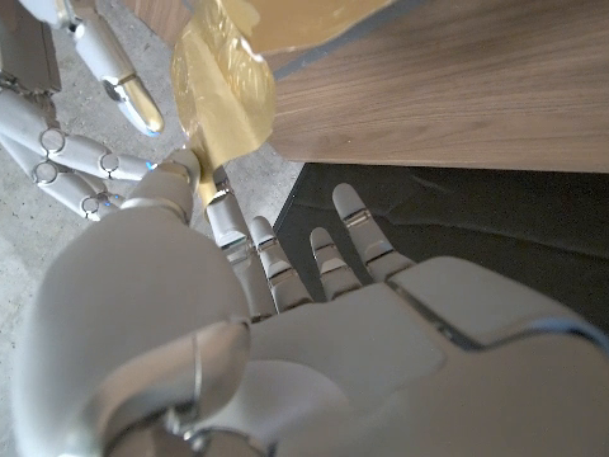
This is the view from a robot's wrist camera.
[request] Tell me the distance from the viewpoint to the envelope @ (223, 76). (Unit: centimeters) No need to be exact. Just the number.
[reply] 11
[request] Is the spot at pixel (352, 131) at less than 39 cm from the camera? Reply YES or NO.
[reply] NO.
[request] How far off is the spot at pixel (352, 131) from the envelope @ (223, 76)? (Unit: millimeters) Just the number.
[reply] 474
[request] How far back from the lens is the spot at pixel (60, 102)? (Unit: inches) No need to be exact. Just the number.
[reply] 23
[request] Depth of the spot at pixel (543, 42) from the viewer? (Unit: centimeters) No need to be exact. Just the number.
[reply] 28
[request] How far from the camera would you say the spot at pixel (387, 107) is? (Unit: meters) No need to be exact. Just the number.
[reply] 0.45
